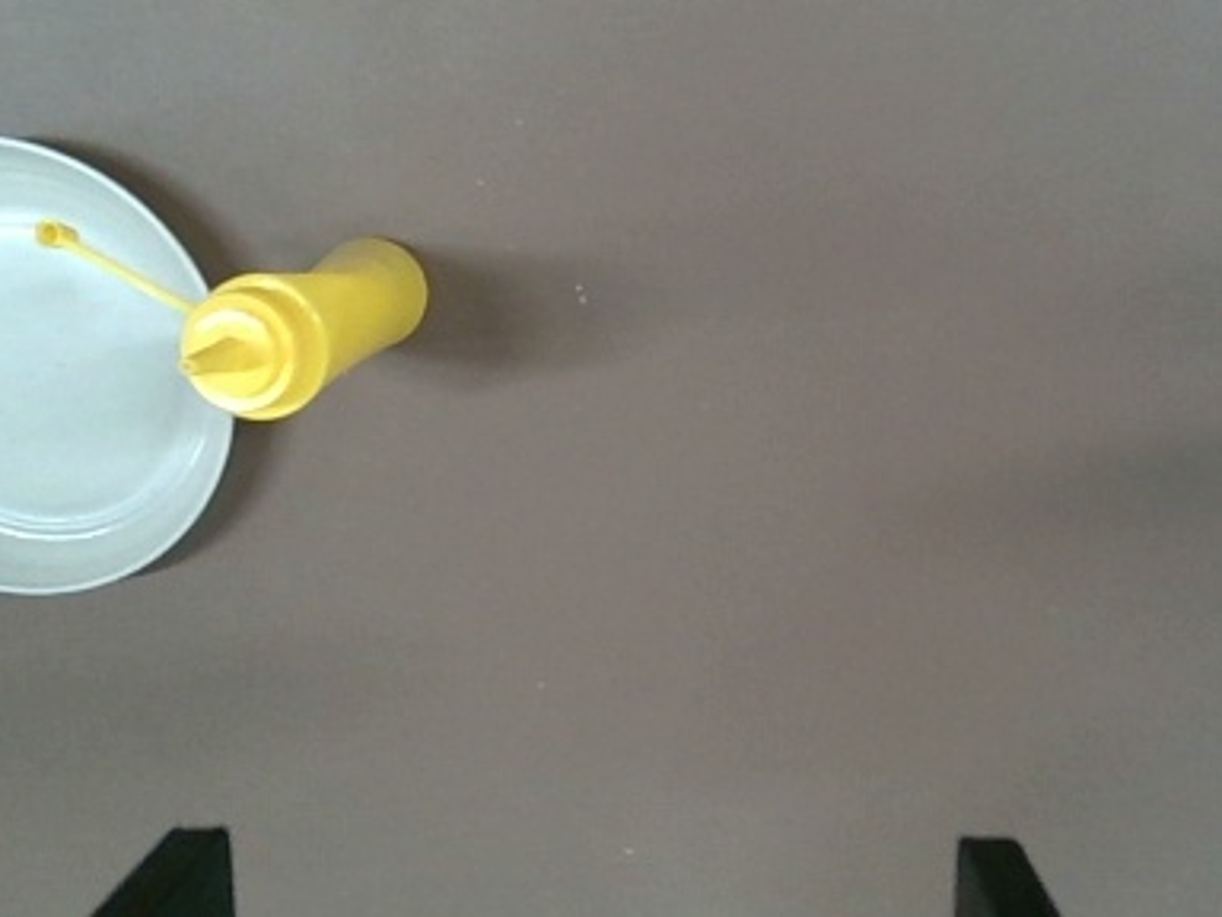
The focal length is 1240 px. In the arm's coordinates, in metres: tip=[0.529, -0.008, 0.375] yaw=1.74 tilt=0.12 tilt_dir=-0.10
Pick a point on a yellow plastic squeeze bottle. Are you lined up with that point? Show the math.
Yellow plastic squeeze bottle: pixel (272, 339)
Going straight down, the gripper lands at: (679, 351)
Gap right in the image: about -0.127 m
Gap up in the image: about 0.031 m
Image right, in the arm's axes = (cos(yaw), sin(yaw)) = (cos(1.74), sin(1.74)) = (-0.168, 0.986)
Image up, in the arm's axes = (-sin(yaw), cos(yaw)) = (-0.986, -0.168)
Move = gap right * image right + gap up * image up = -0.127 * (-0.168, 0.986) + 0.031 * (-0.986, -0.168) = (-0.009, -0.130) m
New position = tip + move = (0.529, -0.008) + (-0.009, -0.130) = (0.520, -0.138) m
Length of the move = sqrt((-0.009)^2 + (-0.130)^2) = 0.130 m
Lined up (within 0.02 m)? 0.130 >= 0.02, so no
